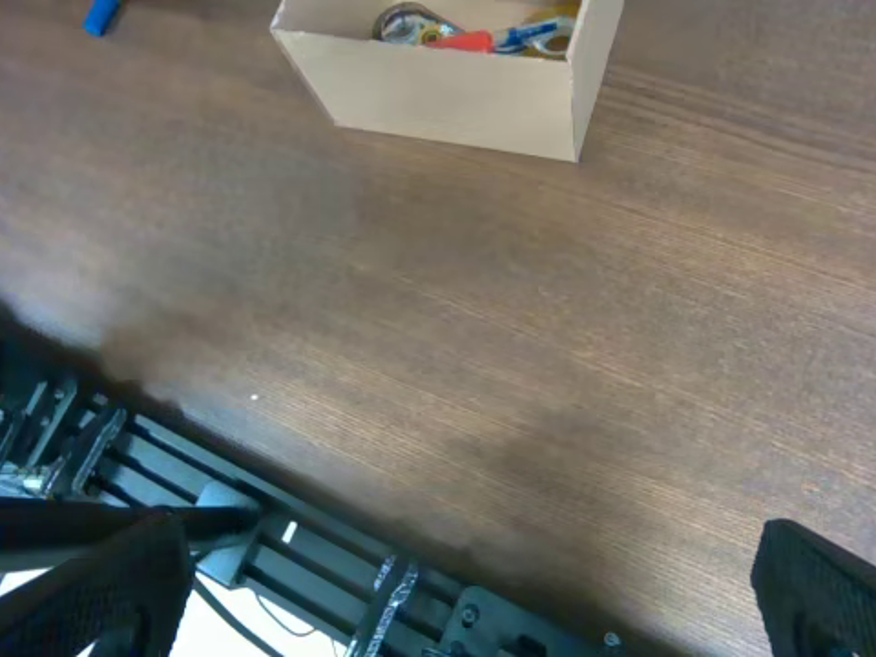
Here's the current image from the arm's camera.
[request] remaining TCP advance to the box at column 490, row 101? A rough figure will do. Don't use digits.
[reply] Three hundred fourteen millimetres.
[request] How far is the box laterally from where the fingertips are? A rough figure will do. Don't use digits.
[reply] Right: seven millimetres.
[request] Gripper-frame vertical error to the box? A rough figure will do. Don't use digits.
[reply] Up: forty-six millimetres.
